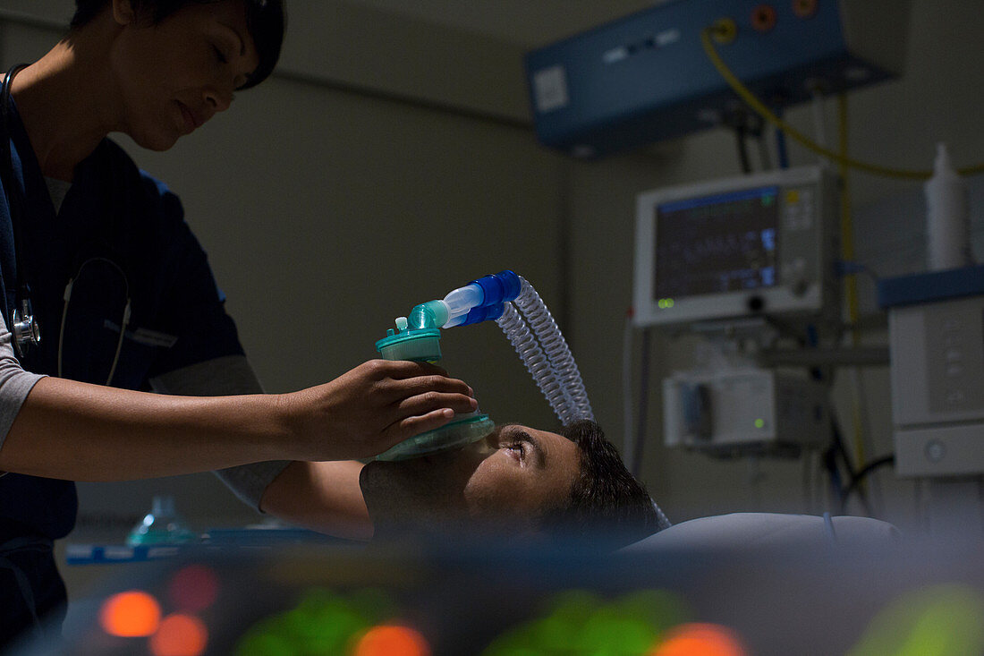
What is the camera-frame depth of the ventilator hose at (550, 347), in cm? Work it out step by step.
Opposite edges: (521, 277), (575, 420)
Real size across the view ~ 20.2 cm
Size in pixels = sqrt((575 - 521)**2 + (420 - 277)**2) = 153 px
Focal length ~ 940 px
Distance from the camera = focal length * real size / size in pixels = 940 * 20.2 / 153 = 124.1 cm
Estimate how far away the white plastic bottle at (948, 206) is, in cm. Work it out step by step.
Opposite edges: (942, 143), (950, 269)
Real size across the view ~ 26.1 cm
Size in pixels = sqrt((950 - 942)**2 + (269 - 143)**2) = 126 px
Distance from the camera = focal length * real size / size in pixels = 940 * 26.1 / 126 = 194.7 cm
